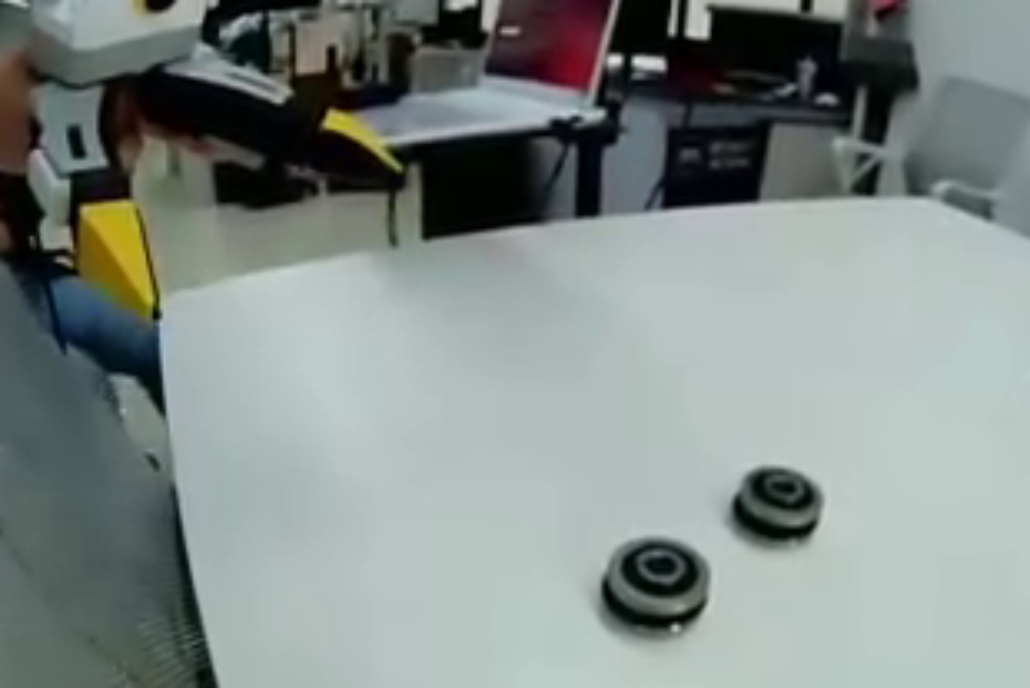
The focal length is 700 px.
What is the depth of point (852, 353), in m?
0.521
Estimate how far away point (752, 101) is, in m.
2.290
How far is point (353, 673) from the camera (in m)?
0.238
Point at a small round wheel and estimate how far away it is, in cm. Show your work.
Position in the image: (652, 589)
Endpoints: (603, 584), (706, 584)
Apparent size = 706 - 603 = 103 px
True size ≈ 4.1 cm
Distance = focal length × true size / apparent size = 700 × 4.1 / 103 = 27.9 cm
